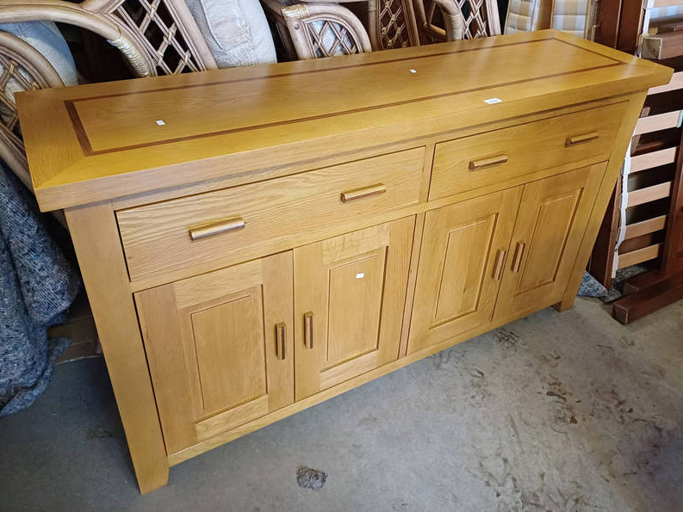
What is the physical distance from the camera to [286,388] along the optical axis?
140 cm

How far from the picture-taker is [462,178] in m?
1.32

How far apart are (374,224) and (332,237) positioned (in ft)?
0.35

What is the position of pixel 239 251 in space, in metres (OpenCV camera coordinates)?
(-0.20, -0.01, 1.11)

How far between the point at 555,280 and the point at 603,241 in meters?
0.30

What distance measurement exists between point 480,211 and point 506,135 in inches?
7.9

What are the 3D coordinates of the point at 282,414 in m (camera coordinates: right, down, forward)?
(-0.15, 0.41, 1.44)

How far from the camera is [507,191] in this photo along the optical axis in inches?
56.4

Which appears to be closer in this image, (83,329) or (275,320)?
(275,320)

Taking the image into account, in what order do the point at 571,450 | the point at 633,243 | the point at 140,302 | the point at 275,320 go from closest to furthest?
the point at 140,302, the point at 275,320, the point at 571,450, the point at 633,243

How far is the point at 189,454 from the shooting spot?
52.9 inches

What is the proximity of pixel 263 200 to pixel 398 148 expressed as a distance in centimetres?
31

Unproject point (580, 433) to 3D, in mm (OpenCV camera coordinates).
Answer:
(653, 484, 1535)

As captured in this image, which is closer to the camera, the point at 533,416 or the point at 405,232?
the point at 405,232

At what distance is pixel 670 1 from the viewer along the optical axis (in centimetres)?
171

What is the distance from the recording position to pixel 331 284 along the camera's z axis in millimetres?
1297

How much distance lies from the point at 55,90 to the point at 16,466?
92 centimetres

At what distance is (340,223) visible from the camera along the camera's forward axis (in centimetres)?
120

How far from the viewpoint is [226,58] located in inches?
54.9

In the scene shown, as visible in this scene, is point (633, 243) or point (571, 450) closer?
point (571, 450)

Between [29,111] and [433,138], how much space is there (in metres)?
0.81

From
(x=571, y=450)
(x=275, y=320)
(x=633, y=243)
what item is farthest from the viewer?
(x=633, y=243)

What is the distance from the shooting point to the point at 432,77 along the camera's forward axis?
4.46ft
